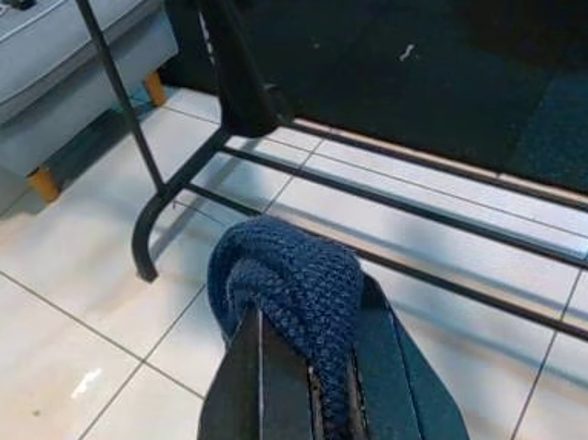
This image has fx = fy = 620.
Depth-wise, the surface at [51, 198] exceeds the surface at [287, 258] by 132 centimeters.
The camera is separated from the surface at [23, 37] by 109 centimeters.
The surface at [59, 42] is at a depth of 109 centimeters.
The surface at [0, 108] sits 104 centimeters from the camera.
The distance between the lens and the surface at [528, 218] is 112 centimeters.
